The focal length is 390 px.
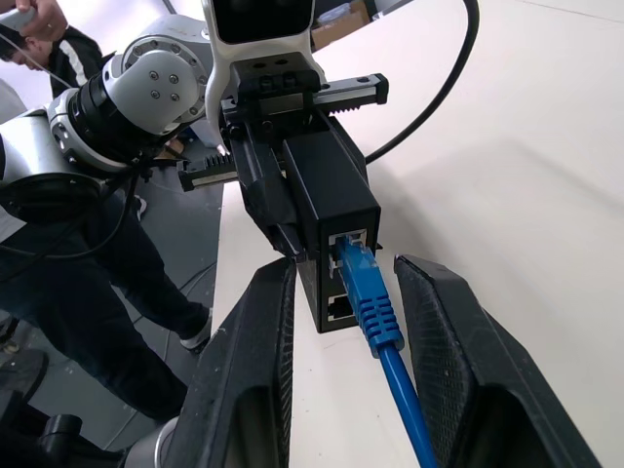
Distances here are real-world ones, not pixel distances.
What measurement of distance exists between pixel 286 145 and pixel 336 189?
0.028 metres

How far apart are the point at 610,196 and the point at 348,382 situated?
0.566 ft

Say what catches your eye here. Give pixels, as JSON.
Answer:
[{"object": "blue Ethernet cable", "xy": [370, 292]}, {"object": "person", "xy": [39, 29]}]

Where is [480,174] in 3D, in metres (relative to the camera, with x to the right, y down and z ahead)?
(0.117, -0.040, 0.259)

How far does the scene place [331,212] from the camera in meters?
0.110

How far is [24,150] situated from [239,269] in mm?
159

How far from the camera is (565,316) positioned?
17.3cm

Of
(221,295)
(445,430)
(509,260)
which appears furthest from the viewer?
(221,295)

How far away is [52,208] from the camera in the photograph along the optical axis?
0.869 ft

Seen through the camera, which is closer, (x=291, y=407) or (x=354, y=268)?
(x=291, y=407)

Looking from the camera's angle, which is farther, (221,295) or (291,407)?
(221,295)

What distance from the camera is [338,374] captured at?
200 millimetres

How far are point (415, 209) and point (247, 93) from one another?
0.155 meters

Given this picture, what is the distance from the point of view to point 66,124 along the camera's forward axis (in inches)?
9.54

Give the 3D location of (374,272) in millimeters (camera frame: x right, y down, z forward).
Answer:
(19, 11, 108)

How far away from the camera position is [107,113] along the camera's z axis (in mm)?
234

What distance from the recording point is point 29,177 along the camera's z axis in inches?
9.46

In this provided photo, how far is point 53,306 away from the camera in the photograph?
67.2 centimetres
